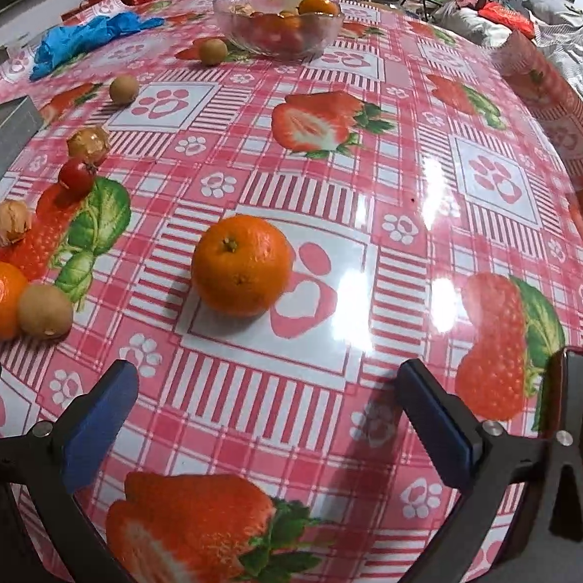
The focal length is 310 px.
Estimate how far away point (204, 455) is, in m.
0.098
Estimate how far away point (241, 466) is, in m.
0.096
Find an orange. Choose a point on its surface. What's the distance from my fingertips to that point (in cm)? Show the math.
Where the fingertips would meet: at (268, 360), depth ≈ 12.9 cm
Orange: at (242, 262), depth ≈ 10.1 cm
Ahead = object depth - fingertip depth = 10.1 - 12.9 = -2.8 cm
Right of the fingertips ≈ -0.9 cm
Down from the fingertips ≈ -4.1 cm
Total distance = sqrt(ahead^2 + right^2 + down^2) = sqrt((-2.8)^2 + (-0.9)^2 + (-4.1)^2) = 5.0 cm
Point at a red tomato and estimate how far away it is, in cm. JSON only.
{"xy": [75, 175], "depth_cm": 14.1}
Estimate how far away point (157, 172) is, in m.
0.161
